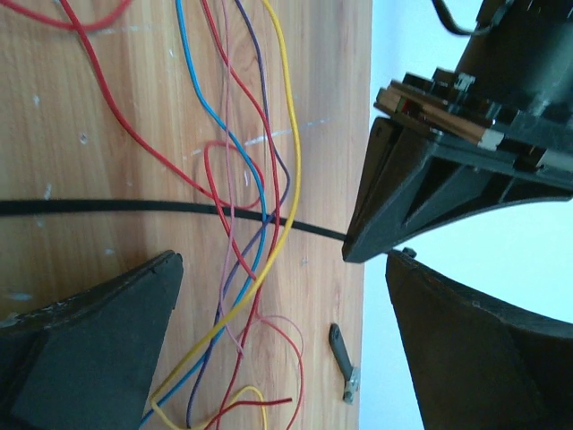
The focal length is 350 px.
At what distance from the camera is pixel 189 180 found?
0.522 feet

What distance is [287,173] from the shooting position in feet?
0.839

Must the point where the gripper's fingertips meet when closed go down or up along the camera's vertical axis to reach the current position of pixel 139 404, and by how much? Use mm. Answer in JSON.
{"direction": "down", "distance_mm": 41}

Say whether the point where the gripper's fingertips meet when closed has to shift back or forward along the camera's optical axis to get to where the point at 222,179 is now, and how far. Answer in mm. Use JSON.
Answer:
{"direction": "forward", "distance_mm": 36}

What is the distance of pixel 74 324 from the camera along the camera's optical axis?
0.074 meters

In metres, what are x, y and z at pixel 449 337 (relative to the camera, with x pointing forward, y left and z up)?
(0.096, -0.046, -0.035)

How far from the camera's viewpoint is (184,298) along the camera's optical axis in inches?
6.43

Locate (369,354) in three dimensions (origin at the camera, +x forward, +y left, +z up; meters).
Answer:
(0.596, -0.147, -0.243)

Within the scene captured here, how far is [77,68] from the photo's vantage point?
10.9 centimetres

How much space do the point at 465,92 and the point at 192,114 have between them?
0.387 ft

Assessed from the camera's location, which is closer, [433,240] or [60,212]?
[60,212]

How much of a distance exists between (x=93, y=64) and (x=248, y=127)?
4.04 inches

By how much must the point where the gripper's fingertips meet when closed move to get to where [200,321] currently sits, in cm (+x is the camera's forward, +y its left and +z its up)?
(2.7, 3.6, -3.5)

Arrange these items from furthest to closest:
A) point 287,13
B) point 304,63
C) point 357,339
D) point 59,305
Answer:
point 357,339 → point 304,63 → point 287,13 → point 59,305

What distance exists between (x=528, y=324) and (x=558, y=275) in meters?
0.509

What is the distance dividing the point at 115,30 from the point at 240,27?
8.7 centimetres

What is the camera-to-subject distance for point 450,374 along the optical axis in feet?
0.314

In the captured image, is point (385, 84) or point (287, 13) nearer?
point (287, 13)

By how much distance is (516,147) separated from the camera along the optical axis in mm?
154

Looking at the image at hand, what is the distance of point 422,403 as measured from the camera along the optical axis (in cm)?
11.4

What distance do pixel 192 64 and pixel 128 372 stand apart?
0.126 m

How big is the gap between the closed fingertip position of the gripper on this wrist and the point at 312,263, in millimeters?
182

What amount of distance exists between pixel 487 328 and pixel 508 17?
0.433 ft

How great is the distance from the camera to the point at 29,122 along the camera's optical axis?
9.7 cm

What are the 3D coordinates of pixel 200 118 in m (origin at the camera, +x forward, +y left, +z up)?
(0.165, 0.040, 0.045)

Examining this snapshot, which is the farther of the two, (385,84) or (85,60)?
(385,84)

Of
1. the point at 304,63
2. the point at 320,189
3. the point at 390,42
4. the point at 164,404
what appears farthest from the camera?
the point at 390,42
